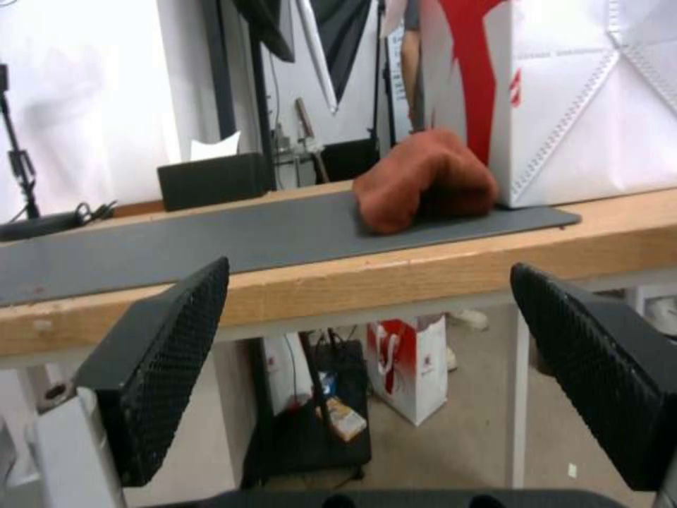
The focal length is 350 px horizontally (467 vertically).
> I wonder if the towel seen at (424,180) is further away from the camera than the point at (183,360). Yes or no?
Yes
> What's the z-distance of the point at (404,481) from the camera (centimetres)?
110.0 centimetres
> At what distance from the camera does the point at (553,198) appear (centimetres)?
31.4 centimetres
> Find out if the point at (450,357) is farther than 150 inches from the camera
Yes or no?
No
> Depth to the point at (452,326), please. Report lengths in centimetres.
190.8 centimetres
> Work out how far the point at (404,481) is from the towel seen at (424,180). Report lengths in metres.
0.998 metres
